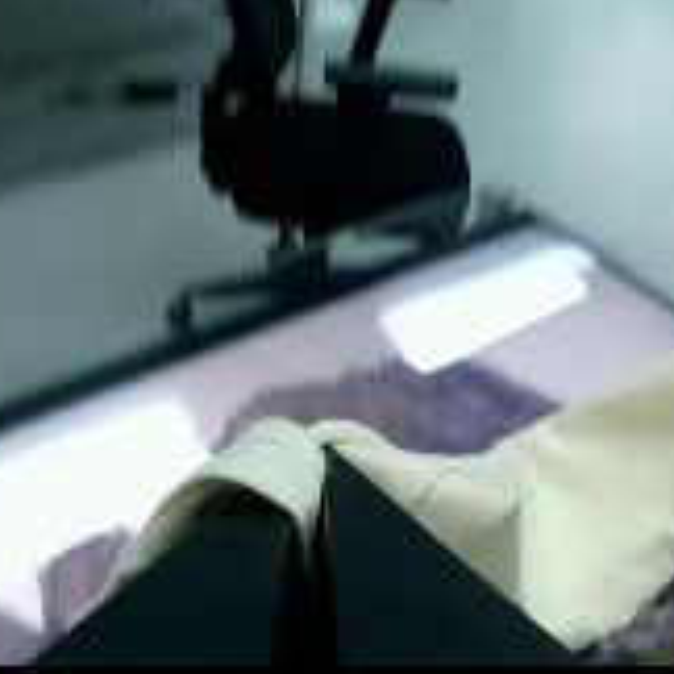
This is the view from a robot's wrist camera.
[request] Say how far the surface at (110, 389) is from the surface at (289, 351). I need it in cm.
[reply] They're about 21.0 centimeters apart.
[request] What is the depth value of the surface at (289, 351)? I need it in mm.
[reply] 1168 millimeters from the camera.
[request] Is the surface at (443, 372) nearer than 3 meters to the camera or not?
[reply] Yes.
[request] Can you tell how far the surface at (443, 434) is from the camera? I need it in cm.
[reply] It's about 108.2 centimeters away.
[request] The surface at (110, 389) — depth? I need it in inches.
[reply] The camera is 43.7 inches from the surface at (110, 389).
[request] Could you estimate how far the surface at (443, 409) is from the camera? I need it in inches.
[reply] That's 44.1 inches.
